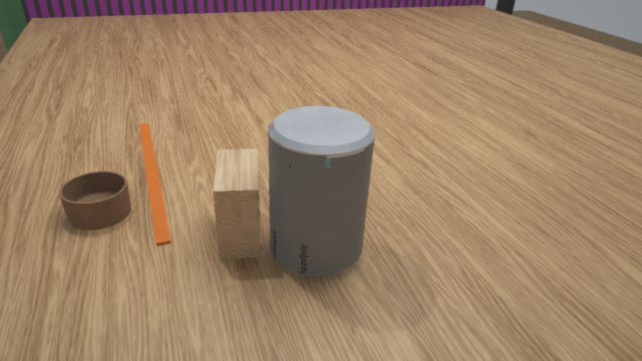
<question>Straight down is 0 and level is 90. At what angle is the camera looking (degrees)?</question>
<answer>59</answer>
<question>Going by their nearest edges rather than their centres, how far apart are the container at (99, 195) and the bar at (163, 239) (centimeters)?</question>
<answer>1.6</answer>
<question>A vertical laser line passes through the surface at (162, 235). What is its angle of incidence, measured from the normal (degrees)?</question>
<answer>0</answer>
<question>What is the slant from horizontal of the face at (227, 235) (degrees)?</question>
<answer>90</answer>
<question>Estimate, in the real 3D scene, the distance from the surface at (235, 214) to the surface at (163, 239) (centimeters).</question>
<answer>7.6</answer>
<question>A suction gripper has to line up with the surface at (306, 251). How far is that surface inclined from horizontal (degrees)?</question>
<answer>90</answer>
